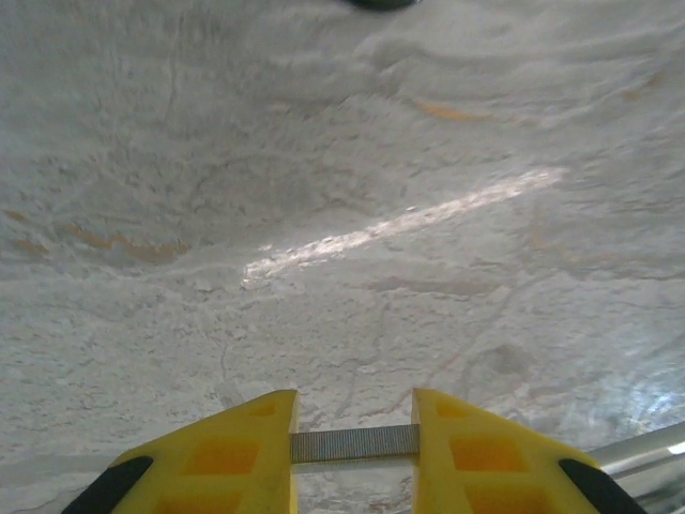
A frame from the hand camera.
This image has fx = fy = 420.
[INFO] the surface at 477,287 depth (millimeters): 147
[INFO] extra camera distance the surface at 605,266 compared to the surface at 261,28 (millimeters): 50
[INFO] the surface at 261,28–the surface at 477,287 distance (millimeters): 105
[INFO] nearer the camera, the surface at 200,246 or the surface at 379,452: surface at 379,452
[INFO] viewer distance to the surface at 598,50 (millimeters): 115
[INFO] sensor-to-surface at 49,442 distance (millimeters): 152
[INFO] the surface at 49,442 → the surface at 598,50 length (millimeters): 221
